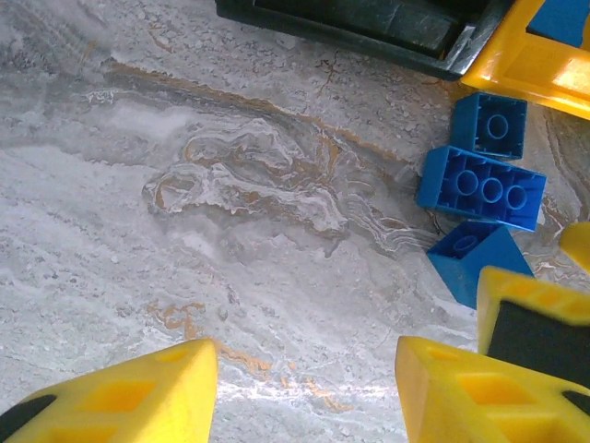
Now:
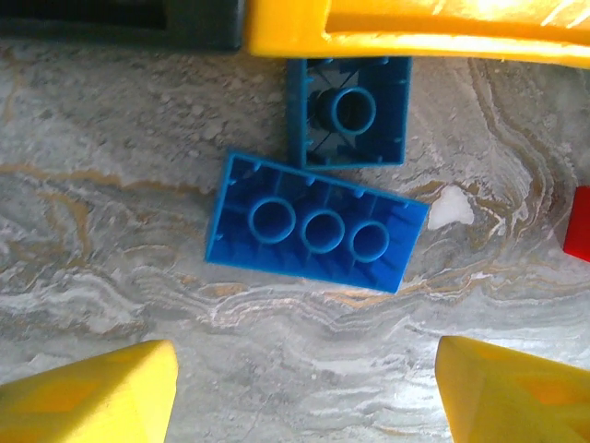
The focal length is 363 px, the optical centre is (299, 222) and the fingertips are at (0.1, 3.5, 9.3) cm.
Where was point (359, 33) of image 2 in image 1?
[516, 81]
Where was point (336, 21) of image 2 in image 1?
[509, 73]
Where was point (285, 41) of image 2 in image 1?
[484, 77]
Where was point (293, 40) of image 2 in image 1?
[488, 78]
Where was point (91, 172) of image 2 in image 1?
[347, 132]
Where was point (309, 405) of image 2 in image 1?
[424, 334]
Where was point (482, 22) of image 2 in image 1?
[570, 90]
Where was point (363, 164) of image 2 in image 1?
[501, 153]
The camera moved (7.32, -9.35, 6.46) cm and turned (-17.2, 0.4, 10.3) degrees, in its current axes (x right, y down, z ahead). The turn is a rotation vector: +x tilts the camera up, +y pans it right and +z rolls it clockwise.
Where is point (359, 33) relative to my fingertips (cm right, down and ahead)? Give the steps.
Match in image 1: (516, 81)
Lens distortion: small
Without the rotation = (516, 81) rotated by (17.2, -0.4, -10.3) degrees = (512, -113)
Disparity in x = 512 − 359 = 153 px
Pixels from centre = 512 − 299 = 213 px
Depth = (focal length × move right − pixels from centre × move ahead) / disparity = (363 × 7.32 − 213 × 6.46) / 153 = (2657.16 − 1375.98) / 153 = 1281.18 / 153 = 8.4 cm
Right of the camera = (x − centre x) × depth / focal length = (359 − 299) × 8.4 / 363 = 1.4 cm
Down from the camera = (y − centre y) × depth / focal length = (33 − 222) × 8.4 / 363 = -4.4 cm
Offset = (right, down, depth) − fingertips = (1.4, -4.4, 8.4) − (0.1, 3.5, 9.3) = (1.3, -7.9, -0.9) cm
Between the fingers? no
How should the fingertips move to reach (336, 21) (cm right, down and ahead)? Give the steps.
Match in image 1: (509, 73)
Lens distortion: small
Without the rotation = (509, 73) rotated by (17.2, -0.4, -10.3) degrees = (504, -123)
Disparity in x = 504 − 336 = 168 px
Pixels from centre = 504 − 299 = 205 px
Depth = (focal length × move right − pixels from centre × move ahead) / disparity = (363 × 7.32 − 205 × 6.46) / 168 = (2657.16 − 1324.3) / 168 = 1332.86 / 168 = 7.9 cm
Right of the camera = (x − centre x) × depth / focal length = (336 − 299) × 7.9 / 363 = 0.8 cm
Down from the camera = (y − centre y) × depth / focal length = (21 − 222) × 7.9 / 363 = -4.4 cm
Offset = (right, down, depth) − fingertips = (0.8, -4.4, 7.9) − (0.1, 3.5, 9.3) = (0.7, -7.9, -1.4) cm
Between the fingers? no
